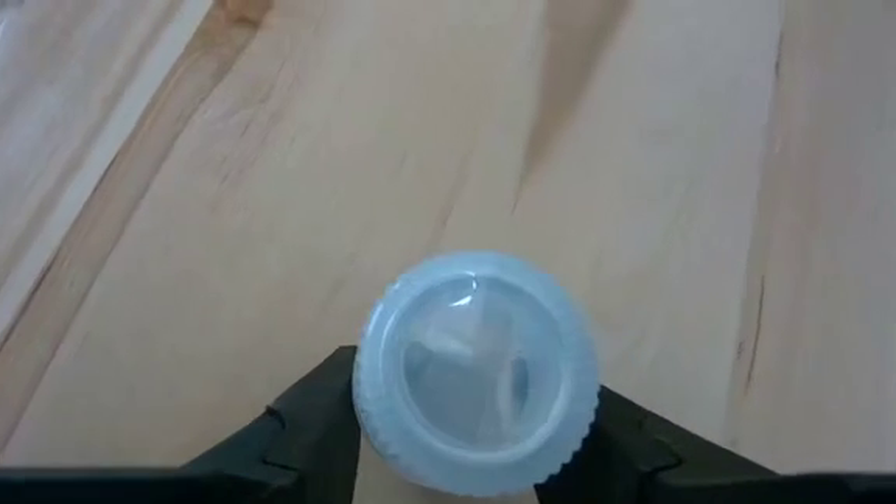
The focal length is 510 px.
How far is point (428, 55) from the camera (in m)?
0.16
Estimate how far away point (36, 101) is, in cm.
13.4
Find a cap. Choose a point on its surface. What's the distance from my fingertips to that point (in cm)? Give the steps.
Where the fingertips would meet: pixel (448, 372), depth ~ 11.0 cm
Cap: pixel (476, 367), depth ~ 7.8 cm
Forward = object depth - fingertip depth = 7.8 - 11.0 = -3.2 cm
Right of the fingertips ~ 0.1 cm
Down from the fingertips ~ -0.6 cm
Total distance = sqrt(forward**2 + right**2 + down**2) = sqrt((-3.2)**2 + 0.1**2 + (-0.6)**2) = 3.3 cm
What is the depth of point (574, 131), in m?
0.16
